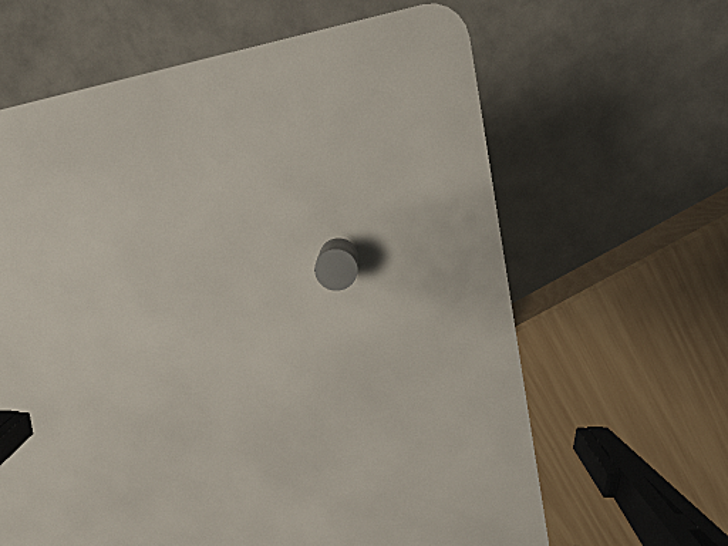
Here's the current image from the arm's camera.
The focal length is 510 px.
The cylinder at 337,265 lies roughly 12 centimetres from the fingertips.
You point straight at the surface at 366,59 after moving 1 centimetre to the right and 8 centimetres up.
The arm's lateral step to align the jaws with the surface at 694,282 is 17 centimetres to the right.
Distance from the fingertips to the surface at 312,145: 15 centimetres.
